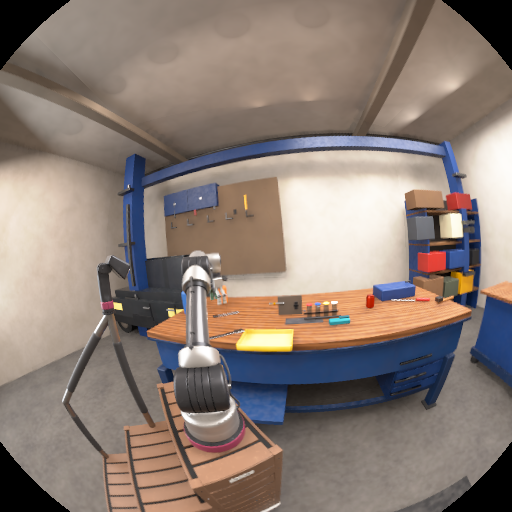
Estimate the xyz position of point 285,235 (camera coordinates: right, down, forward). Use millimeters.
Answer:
(474, -329, 3024)

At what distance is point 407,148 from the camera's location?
1861 mm

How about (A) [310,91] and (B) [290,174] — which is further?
(B) [290,174]

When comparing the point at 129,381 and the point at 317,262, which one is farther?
the point at 317,262

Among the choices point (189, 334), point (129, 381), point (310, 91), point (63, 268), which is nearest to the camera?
point (189, 334)

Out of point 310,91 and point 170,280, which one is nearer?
point 310,91

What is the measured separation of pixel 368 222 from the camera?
2711mm

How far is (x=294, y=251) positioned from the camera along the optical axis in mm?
3012

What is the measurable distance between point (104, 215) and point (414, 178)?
5.867 m

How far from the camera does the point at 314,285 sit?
2980 mm

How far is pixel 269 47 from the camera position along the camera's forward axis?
99.5 centimetres

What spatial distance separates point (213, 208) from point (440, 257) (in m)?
3.670

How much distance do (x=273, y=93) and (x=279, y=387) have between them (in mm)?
3011

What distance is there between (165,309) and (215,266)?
1855 millimetres

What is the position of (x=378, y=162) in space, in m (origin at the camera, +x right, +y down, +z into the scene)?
(2.139, -1.633, 2.566)

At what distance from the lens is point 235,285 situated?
3266 mm

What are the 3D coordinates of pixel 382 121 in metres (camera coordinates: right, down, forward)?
(2.038, -2.166, 2.041)

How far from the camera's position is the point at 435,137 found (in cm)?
196.6

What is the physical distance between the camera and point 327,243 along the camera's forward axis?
2.889 metres

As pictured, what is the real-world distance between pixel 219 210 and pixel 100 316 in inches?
116.21

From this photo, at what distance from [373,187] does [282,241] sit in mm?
1842

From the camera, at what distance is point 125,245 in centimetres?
255.6

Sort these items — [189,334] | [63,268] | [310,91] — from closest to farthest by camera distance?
[189,334] → [310,91] → [63,268]
